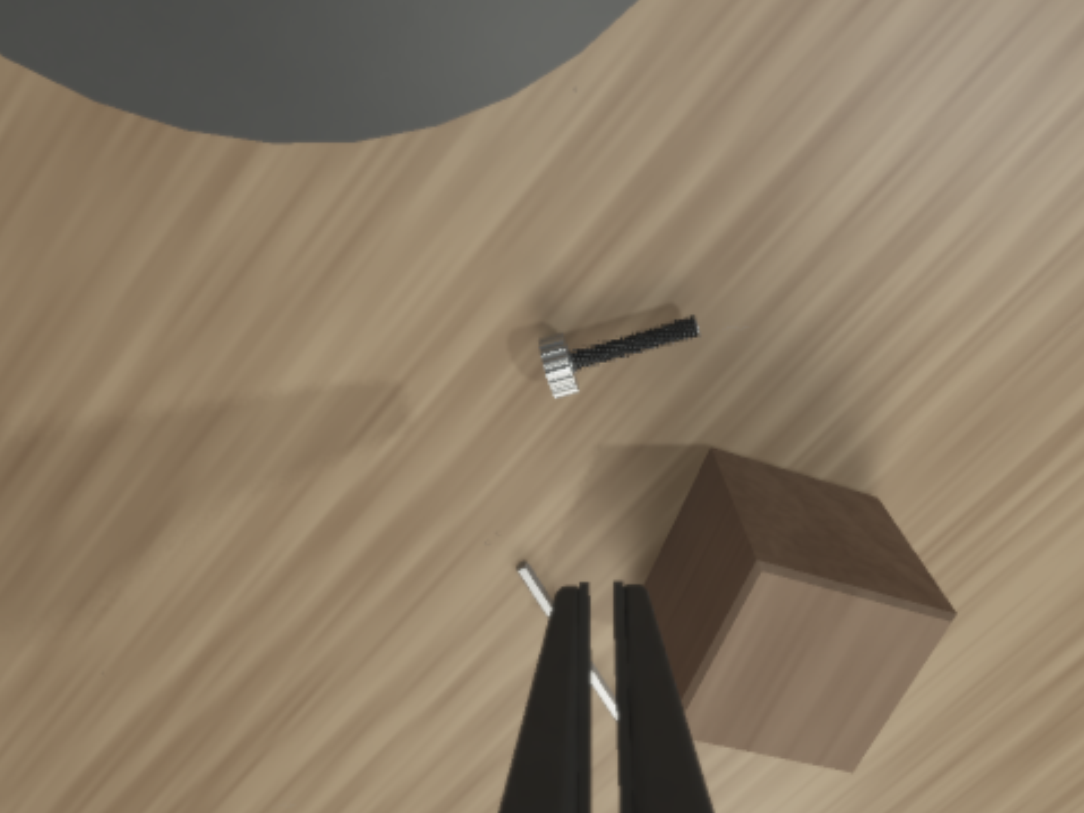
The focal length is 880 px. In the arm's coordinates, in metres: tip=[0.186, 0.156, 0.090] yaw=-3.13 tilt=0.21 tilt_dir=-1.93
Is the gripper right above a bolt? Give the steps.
Bolt: pixel (605, 349)
Where the gripper would land: (574, 406)
Offset right in the picture ≈ 0.005 m
Offset up in the picture ≈ 0.015 m
Picture right, in the arm's axes = (cos(yaw), sin(yaw)) = (cos(-3.13), sin(-3.13)) = (-1.000, -0.012)
Picture up, in the arm's axes = (-sin(yaw), cos(yaw)) = (0.012, -1.000)
Move = offset right × picture right + offset up × picture up = 0.005 × (-1.000, -0.012) + 0.015 × (0.012, -1.000) = (-0.005, -0.015) m
Goal = tip + move = (0.186, 0.156) + (-0.005, -0.015) = (0.181, 0.141) m
Length of the move = √((-0.005)² + (-0.015)²) = 0.016 m
Lined up (within 0.02 m)? 0.016 < 0.02, so yes
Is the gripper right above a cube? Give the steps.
Cube: pixel (790, 612)
Where the gripper would land: (574, 406)
Offset right in the picture ≈ 0.035 m
Offset up in the picture ≈ -0.022 m
Picture right, in the arm's axes = (cos(yaw), sin(yaw)) = (cos(-3.13), sin(-3.13)) = (-1.000, -0.012)
Picture up, in the arm's axes = (-sin(yaw), cos(yaw)) = (0.012, -1.000)
Move = offset right × picture right + offset up × picture up = 0.035 × (-1.000, -0.012) + (-0.022) × (0.012, -1.000) = (-0.035, 0.022) m
Goal = tip + move = (0.186, 0.156) + (-0.035, 0.022) = (0.151, 0.178) m
Length of the move = √((-0.035)² + 0.022²) = 0.041 m
Lined up (within 0.02 m)? 0.041 ≥ 0.02, so no
